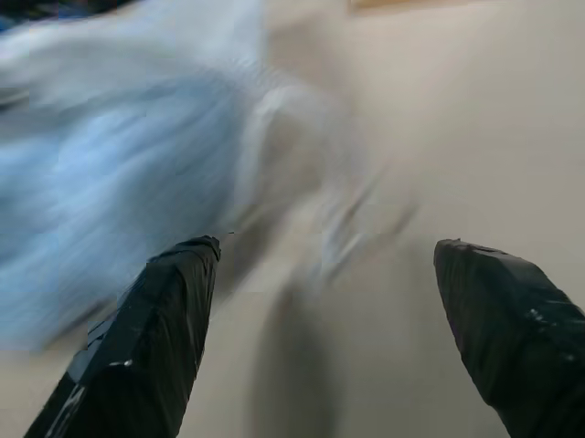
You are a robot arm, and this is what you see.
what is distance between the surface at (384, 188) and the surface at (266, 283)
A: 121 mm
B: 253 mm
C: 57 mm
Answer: C
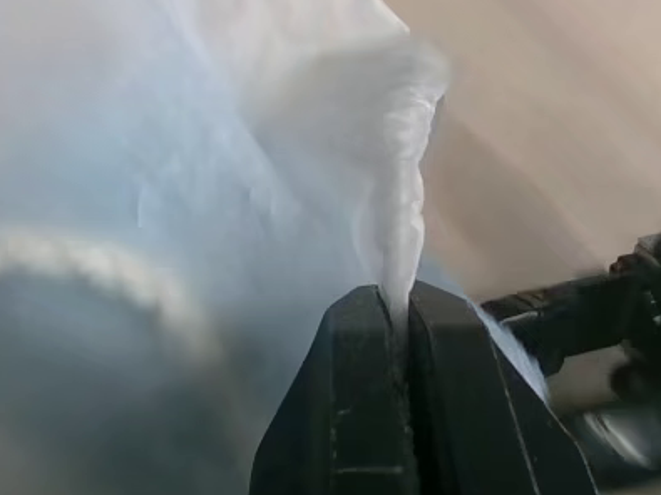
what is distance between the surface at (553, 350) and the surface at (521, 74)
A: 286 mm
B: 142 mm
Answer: B
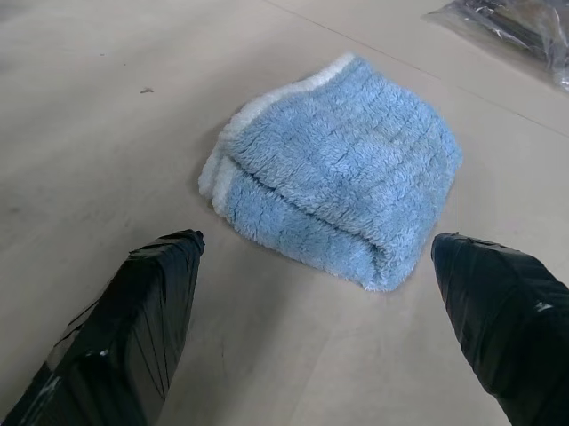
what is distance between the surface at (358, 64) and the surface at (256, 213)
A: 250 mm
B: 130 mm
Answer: B
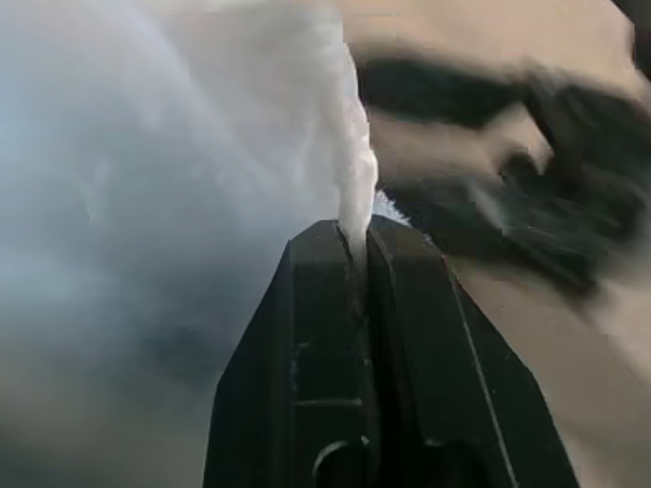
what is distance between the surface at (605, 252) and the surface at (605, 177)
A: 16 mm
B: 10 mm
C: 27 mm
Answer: C
